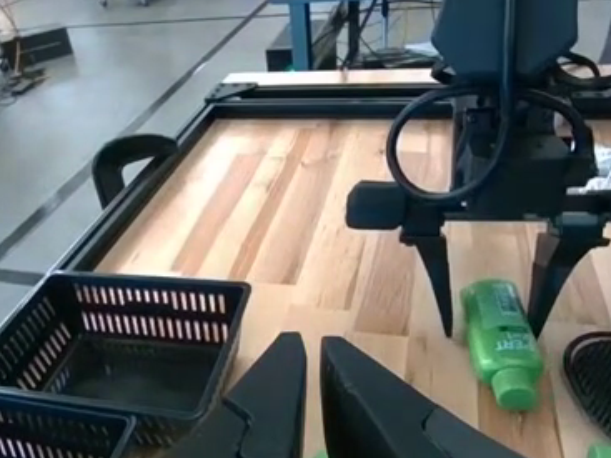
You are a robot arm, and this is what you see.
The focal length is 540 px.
Tapping the green bottle near [501, 343] on its right edge sends it which way, away from the centre or toward the centre of the image? Toward the centre
Suppose the picture is rotated 270 degrees clockwise. Is the green bottle near [501, 343] then in the top or bottom half? Top
